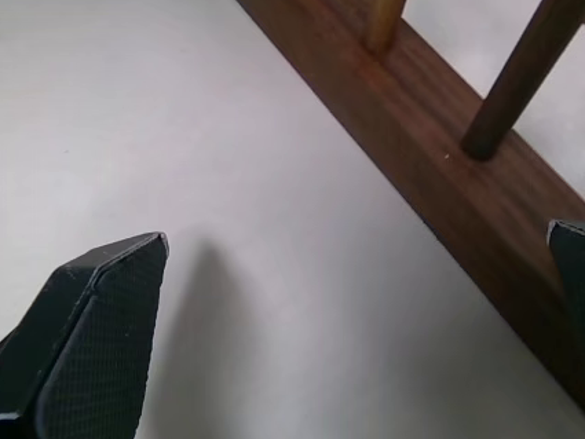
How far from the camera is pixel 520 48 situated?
0.098 m

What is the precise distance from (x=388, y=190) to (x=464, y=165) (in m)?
0.023

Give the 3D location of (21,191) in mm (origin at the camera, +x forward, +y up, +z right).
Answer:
(126, 6, -62)

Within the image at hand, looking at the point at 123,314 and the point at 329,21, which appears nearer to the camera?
the point at 123,314

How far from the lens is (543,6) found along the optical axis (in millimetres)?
91

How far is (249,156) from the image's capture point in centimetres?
13.8

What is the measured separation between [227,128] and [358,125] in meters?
0.034

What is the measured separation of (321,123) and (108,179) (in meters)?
0.056

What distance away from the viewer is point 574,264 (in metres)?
0.089

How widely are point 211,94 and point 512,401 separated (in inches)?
4.12

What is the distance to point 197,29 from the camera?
0.160 meters

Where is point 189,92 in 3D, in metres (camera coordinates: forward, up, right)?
(0.147, 0.034, -0.028)

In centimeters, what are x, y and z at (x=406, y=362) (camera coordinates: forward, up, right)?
(11.3, -3.0, 2.4)

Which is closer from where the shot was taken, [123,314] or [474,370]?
[123,314]

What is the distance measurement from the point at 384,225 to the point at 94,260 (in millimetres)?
72

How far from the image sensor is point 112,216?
124 millimetres

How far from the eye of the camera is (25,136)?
5.27 inches

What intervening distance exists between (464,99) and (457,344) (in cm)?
5.7

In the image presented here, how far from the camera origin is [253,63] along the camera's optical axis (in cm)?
15.5

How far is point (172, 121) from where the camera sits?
0.141m

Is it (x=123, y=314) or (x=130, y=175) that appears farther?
(x=130, y=175)
